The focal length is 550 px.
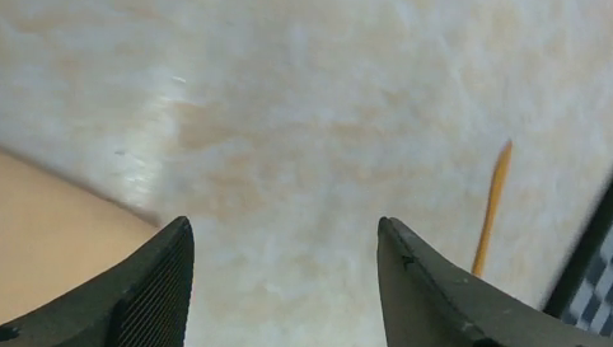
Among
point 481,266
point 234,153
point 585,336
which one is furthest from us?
point 481,266

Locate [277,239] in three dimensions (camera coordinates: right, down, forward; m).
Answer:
(-0.019, 0.042, 0.354)

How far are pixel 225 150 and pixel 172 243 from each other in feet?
0.633

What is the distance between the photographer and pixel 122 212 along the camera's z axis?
0.282 metres

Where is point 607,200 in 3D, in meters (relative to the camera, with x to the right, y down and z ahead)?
(0.335, 0.029, 0.623)

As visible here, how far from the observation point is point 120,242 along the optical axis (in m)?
0.275

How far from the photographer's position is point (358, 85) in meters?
0.360

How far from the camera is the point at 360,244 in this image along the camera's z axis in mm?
403

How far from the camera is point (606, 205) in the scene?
2.038 feet

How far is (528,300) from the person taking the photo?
587mm

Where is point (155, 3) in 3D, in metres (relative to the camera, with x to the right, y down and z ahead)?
(-0.074, -0.084, 0.265)

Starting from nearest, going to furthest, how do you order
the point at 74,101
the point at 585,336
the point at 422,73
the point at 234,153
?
the point at 585,336 < the point at 74,101 < the point at 234,153 < the point at 422,73

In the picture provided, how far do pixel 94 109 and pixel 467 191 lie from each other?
1.041ft

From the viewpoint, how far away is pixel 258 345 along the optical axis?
1.212 ft

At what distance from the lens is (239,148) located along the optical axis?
0.318m

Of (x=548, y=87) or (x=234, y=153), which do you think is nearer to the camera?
(x=234, y=153)

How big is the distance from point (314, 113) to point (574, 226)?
398mm

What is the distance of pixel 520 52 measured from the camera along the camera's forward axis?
1.513 ft

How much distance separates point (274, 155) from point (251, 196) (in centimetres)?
2.8

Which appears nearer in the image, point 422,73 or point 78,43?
point 78,43

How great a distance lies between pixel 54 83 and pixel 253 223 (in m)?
0.144

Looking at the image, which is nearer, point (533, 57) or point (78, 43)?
point (78, 43)

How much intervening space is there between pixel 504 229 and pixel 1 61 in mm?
439
